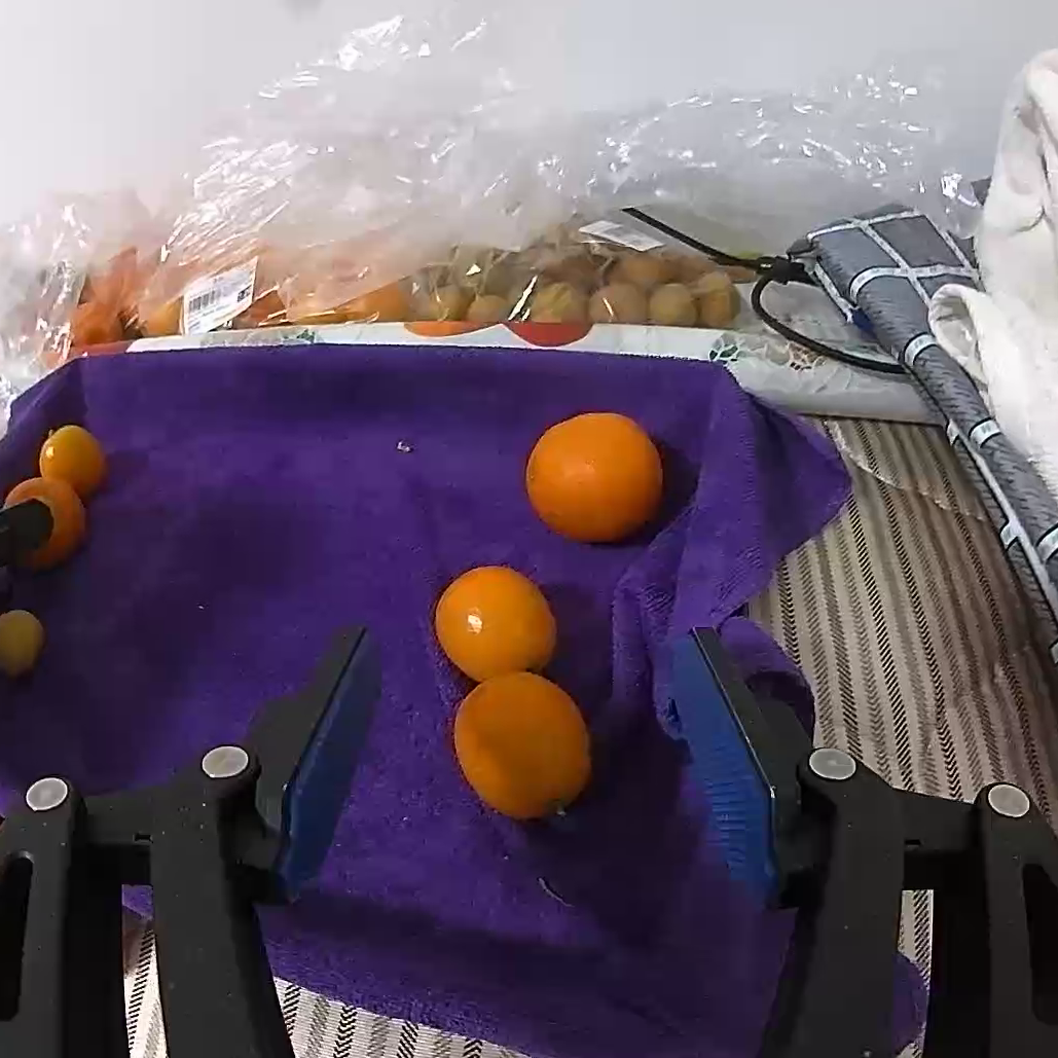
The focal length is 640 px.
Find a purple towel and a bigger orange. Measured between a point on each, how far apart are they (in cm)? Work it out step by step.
Purple towel: pixel (269, 519), depth ≈ 22.5 cm
Bigger orange: pixel (595, 475), depth ≈ 18.5 cm
Offset in the image plane ≈ 11.8 cm
Depth offset = 22.5 - 18.5 = 4.0 cm
Distance = √(offset in the image plane² + depth offset²) = √(11.8² + 4.0²) = 12.5 cm
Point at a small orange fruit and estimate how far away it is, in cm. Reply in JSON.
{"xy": [520, 745], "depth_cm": 13.2}
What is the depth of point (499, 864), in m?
0.13
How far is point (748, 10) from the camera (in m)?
0.25
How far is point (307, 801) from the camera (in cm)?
7.1
